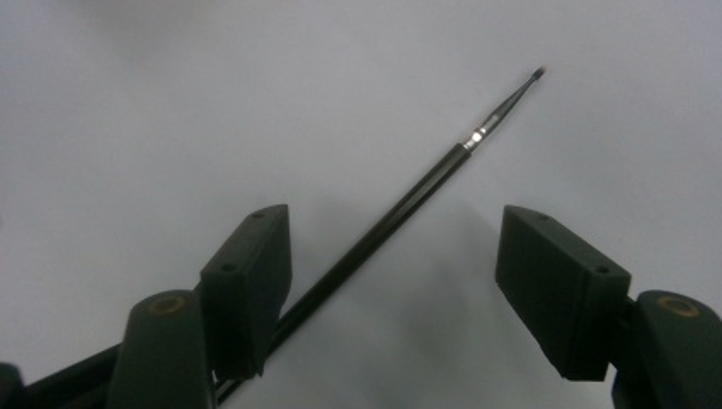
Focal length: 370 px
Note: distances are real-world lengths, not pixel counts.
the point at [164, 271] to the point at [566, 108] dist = 14 cm.
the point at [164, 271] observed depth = 12 cm.
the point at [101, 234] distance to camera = 12 cm.
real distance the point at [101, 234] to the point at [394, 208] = 10 cm.
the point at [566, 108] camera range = 12 cm.
